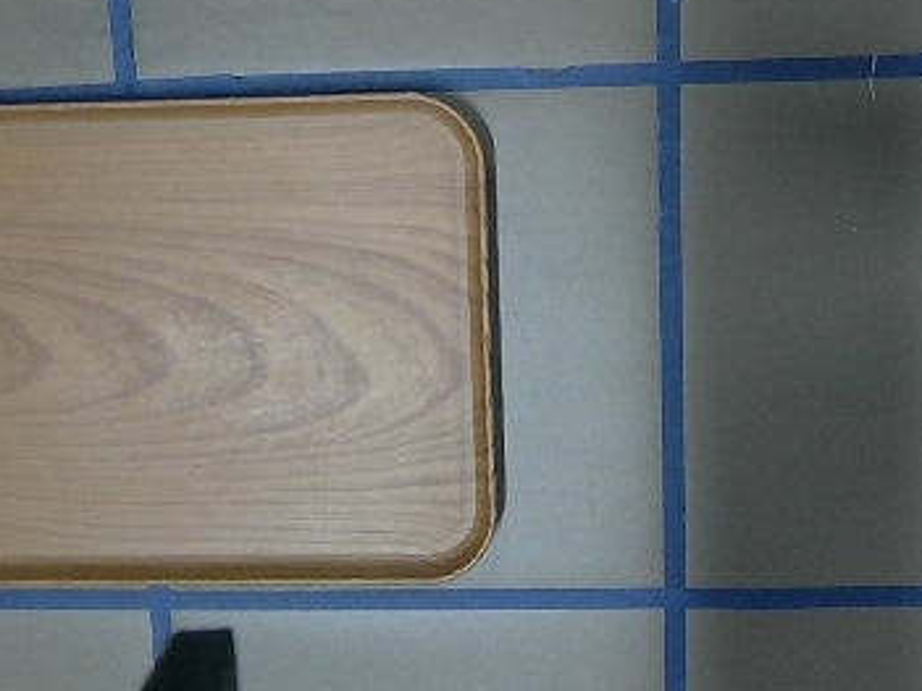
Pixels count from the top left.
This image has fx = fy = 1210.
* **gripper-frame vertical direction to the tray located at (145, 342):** Down
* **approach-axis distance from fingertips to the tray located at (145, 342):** 39.4 centimeters
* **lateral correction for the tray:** Left
